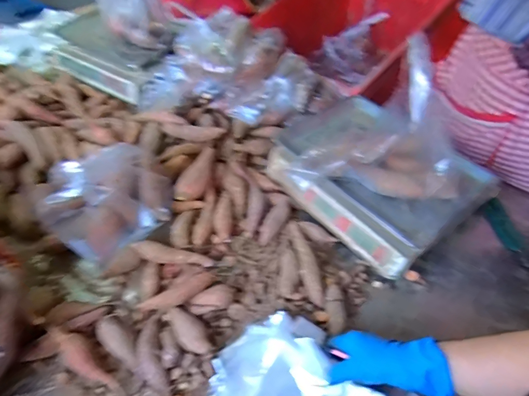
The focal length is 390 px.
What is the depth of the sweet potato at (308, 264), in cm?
65.0
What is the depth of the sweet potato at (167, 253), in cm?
64.5
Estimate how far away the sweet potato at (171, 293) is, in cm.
59.9
